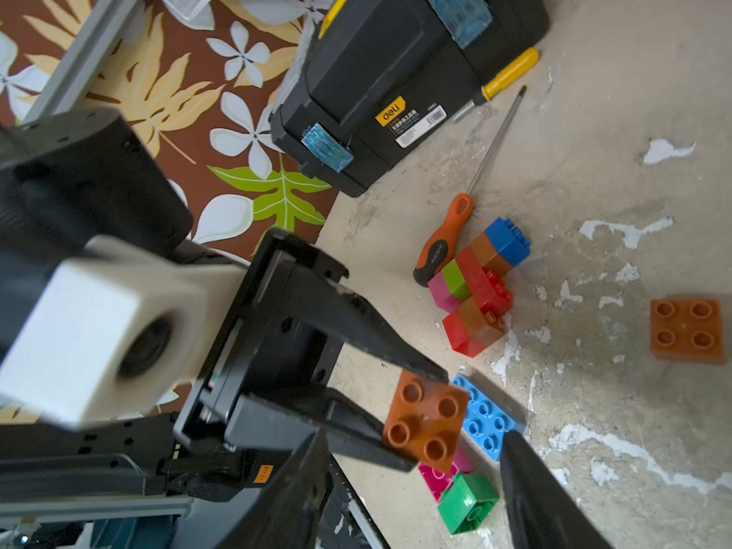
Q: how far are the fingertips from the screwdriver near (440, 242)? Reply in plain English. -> The screwdriver near (440, 242) is located 25.9 centimeters from the end effector's fingertips.
